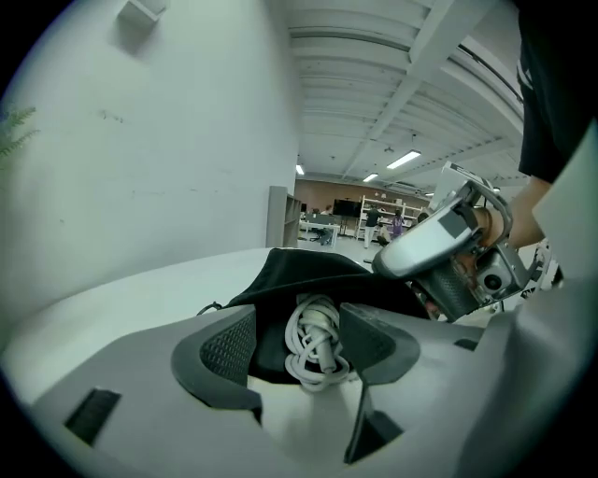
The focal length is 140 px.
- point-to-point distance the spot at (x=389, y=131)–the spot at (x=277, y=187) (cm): 289.7
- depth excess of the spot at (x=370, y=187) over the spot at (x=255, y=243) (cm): 335.2
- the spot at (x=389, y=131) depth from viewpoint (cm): 217.6
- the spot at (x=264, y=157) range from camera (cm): 85.8
